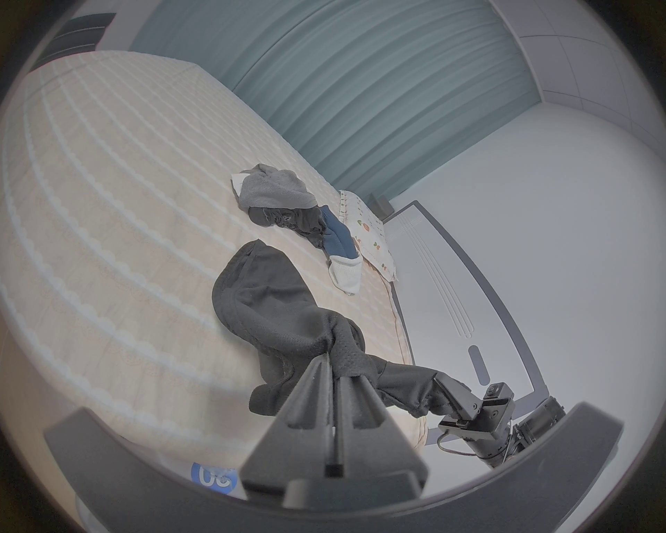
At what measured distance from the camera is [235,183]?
40.2 centimetres

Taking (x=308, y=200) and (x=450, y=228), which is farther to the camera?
(x=450, y=228)

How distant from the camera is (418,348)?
0.689 meters

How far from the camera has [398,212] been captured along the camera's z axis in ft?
4.660

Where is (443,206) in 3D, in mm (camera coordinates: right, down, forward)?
(787, -421, 1116)

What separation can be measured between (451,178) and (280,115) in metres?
1.485

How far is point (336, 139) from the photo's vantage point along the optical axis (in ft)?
4.298

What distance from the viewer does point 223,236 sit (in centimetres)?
32.7

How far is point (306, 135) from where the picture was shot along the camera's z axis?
4.209ft

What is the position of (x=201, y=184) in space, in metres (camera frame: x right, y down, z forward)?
(-0.295, -0.185, 0.330)

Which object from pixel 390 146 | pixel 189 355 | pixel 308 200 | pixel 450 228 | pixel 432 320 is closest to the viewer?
pixel 189 355

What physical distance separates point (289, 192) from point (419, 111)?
1.537m

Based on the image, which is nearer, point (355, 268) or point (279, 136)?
point (355, 268)

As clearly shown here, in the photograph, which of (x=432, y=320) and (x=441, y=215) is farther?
(x=441, y=215)

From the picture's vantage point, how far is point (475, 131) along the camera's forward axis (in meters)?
1.133

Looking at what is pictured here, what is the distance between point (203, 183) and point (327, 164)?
1361 millimetres

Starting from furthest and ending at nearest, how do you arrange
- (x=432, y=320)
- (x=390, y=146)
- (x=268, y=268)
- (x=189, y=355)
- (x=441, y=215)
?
(x=390, y=146), (x=441, y=215), (x=432, y=320), (x=268, y=268), (x=189, y=355)

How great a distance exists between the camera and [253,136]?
0.683m

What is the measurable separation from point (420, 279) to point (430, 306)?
6.99 inches

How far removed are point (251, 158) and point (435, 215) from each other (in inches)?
45.48

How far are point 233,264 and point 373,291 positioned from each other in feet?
2.065

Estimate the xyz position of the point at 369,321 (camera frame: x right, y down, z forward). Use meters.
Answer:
(0.135, 0.198, 0.617)

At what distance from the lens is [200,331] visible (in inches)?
8.26
